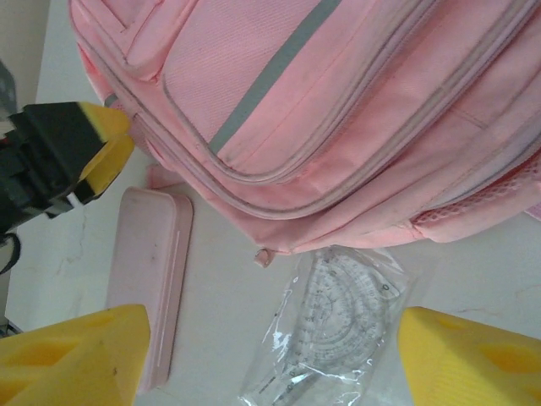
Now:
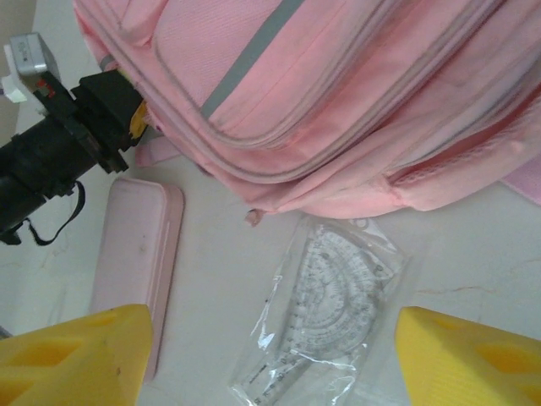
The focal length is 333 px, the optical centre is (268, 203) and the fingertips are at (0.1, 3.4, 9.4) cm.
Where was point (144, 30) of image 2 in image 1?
[151, 66]
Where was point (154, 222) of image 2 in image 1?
[164, 232]
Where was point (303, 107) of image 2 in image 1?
[314, 142]
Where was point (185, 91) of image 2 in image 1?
[193, 127]
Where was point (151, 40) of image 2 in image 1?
[158, 75]
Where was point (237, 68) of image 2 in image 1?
[246, 103]
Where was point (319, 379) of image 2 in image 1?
[327, 392]
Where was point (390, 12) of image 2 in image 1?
[399, 46]
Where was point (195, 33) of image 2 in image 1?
[203, 69]
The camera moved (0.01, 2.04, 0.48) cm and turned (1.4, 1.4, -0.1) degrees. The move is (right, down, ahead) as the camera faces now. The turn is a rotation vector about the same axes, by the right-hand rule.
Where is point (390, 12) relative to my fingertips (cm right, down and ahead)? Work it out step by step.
Match in image 1: (399, 46)
Lens distortion: small
Corrected for the turn = (399, 46) rotated by (-1.4, -1.4, 0.1) degrees = (389, 57)
Disparity in y = 57 - 12 = 45 px
Pixels from centre = 57 - 203 = -146 px
Depth = (focal length · move down - pixels from centre · move ahead) / disparity = (333 · 2.04 - (-146) · 0.48) / 45 = (679.32 - (-70.08)) / 45 = 749.4 / 45 = 16.7 cm
Right of the camera = (x - centre x) · depth / focal length = (390 - 268) · 16.7 / 333 = 6.1 cm
Down from the camera = (y - centre y) · depth / focal length = (12 - 203) · 16.7 / 333 = -9.6 cm
From the fingertips = (right, down, depth) - fingertips = (6.1, -9.6, 16.7) - (0.1, 3.4, 9.4) = (6.0, -13.0, 7.3) cm
Between the fingers? no
